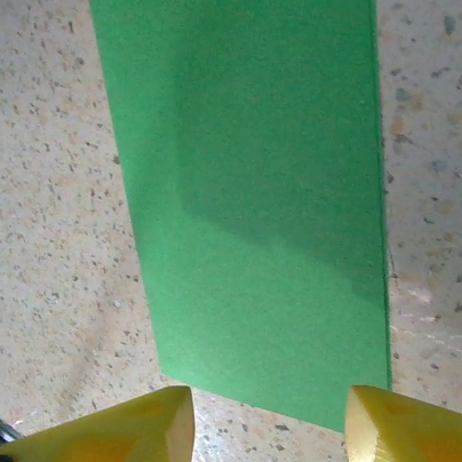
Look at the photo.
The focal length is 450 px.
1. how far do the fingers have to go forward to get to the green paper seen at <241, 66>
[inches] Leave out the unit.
2.4
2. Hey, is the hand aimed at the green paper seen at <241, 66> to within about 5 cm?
no
